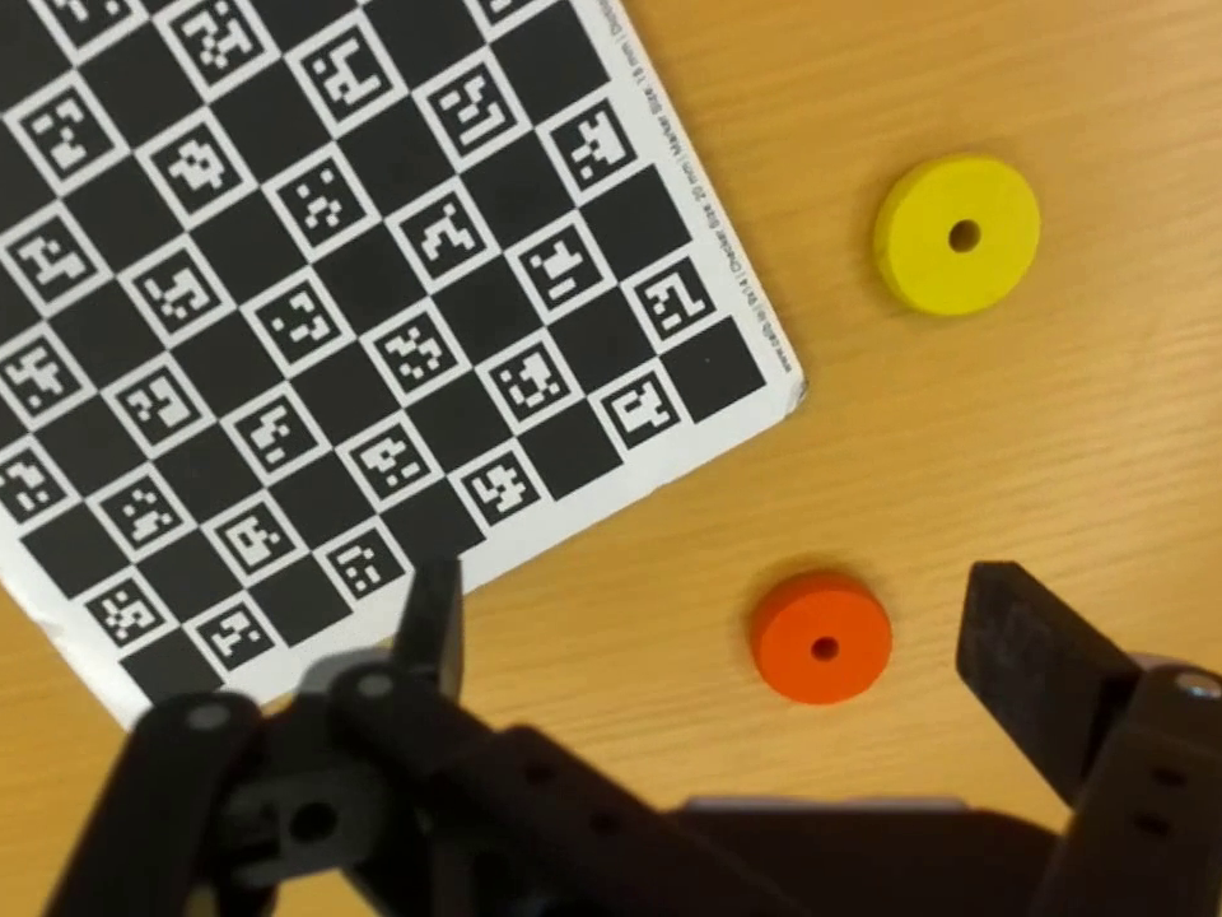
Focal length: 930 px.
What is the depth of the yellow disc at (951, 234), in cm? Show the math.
Actual span ≈ 3.7 cm
Edges: (875, 234), (1039, 234)
Apparent span = 1039 - 875 = 164 px
Distance = focal length * actual span / apparent span = 930 * 3.7 / 164 = 21.0 cm
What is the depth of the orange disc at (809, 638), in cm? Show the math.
Actual span ≈ 3.7 cm
Edges: (751, 638), (891, 638)
Apparent span = 891 - 751 = 140 px
Distance = focal length * actual span / apparent span = 930 * 3.7 / 140 = 24.6 cm
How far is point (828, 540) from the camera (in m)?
0.253
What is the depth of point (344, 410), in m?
0.227
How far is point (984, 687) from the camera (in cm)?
15.2
